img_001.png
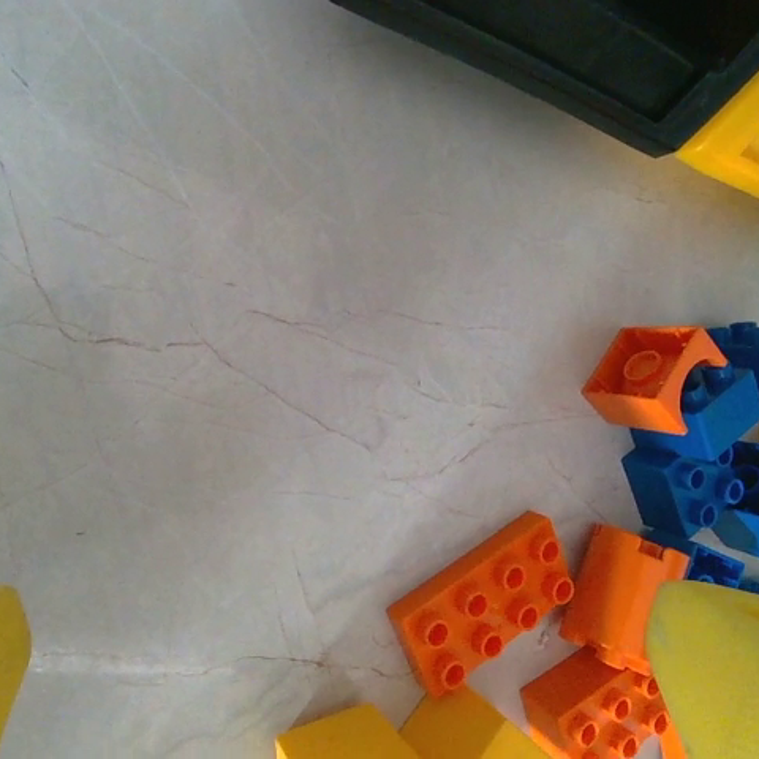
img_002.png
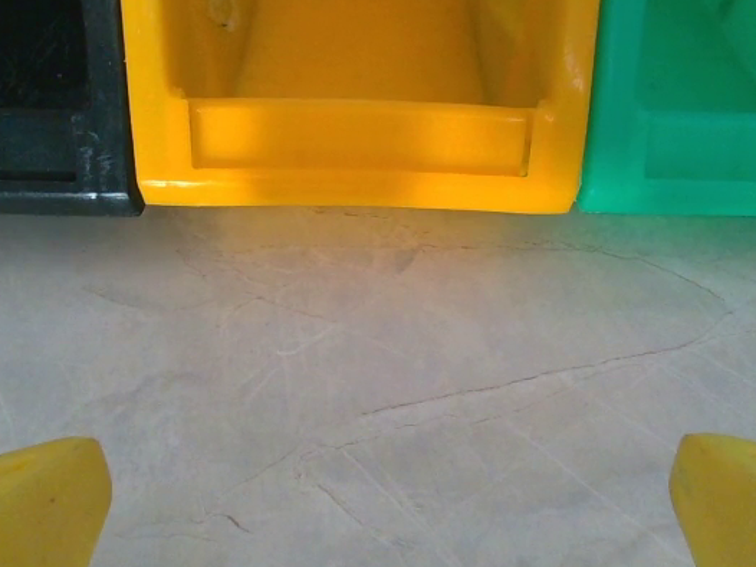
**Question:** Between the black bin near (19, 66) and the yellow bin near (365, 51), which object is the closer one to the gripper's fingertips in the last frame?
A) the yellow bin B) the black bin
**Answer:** A)

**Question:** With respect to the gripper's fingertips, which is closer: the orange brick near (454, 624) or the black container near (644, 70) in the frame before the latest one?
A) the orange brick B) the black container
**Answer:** A)

